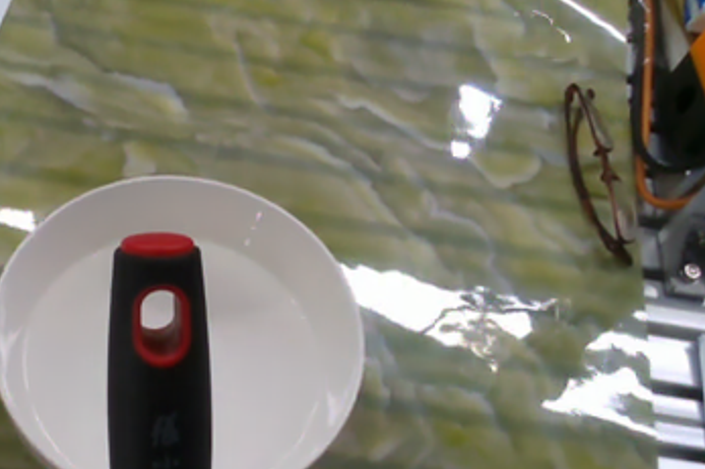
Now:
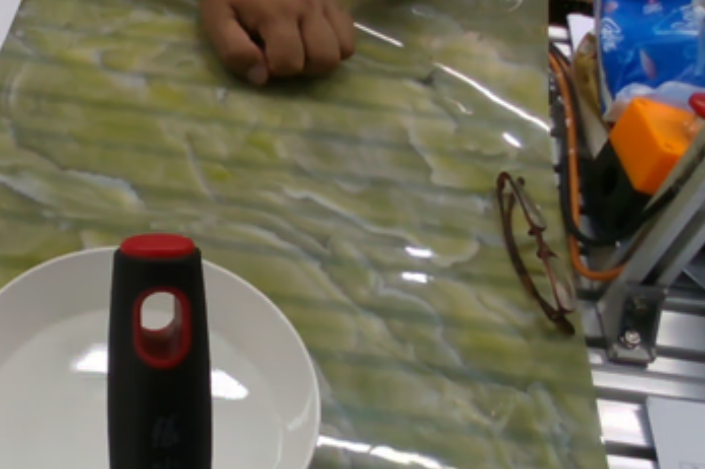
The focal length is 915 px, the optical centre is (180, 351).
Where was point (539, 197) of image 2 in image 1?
[608, 113]
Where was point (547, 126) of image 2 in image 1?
[623, 33]
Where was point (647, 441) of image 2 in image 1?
[695, 381]
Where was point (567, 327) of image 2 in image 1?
[625, 258]
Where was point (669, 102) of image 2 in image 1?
out of view
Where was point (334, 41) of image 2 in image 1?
out of view
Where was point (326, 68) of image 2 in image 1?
out of view
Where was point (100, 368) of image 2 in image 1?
hidden
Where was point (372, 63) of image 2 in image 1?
out of view
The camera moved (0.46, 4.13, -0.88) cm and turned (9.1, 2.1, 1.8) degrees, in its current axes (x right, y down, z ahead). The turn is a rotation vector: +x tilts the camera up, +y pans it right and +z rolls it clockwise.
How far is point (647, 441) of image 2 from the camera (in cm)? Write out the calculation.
Same point in image 1: (695, 381)
Lens distortion: small
Without the rotation = (695, 381) rotated by (-9.1, -2.1, -1.8) degrees = (663, 511)
Parallax in y = 511 - 441 = 70 px
Pixels from centre = 511 - 351 = 160 px
Depth = (focal length × move down - pixels from centre × move ahead) / parallax = (915 × 4.13 - 160 × (-0.88)) / 70 = (3778.95 - (-140.8)) / 70 = 3919.75 / 70 = 56.0 cm
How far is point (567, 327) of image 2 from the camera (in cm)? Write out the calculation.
Same point in image 1: (625, 258)
Lens distortion: small
Without the rotation = (625, 258) rotated by (-9.1, -2.1, -1.8) degrees = (581, 391)
Parallax in y = 391 - 327 = 64 px
Pixels from centre = 391 - 351 = 40 px
Depth = (focal length × move down - pixels from centre × move ahead) / parallax = (915 × 4.13 - 40 × (-0.88)) / 64 = (3778.95 - (-35.2)) / 64 = 3814.15 / 64 = 59.6 cm
